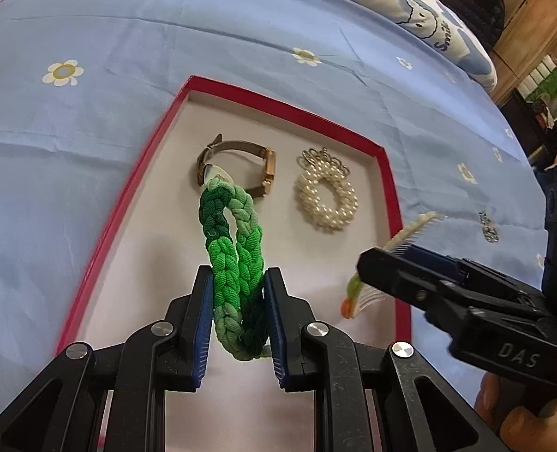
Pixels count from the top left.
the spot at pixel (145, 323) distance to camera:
15cm
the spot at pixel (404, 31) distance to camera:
65cm
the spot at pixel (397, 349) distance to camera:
8cm
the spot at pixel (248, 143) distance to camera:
23cm
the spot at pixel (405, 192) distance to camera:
31cm
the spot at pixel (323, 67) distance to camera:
36cm
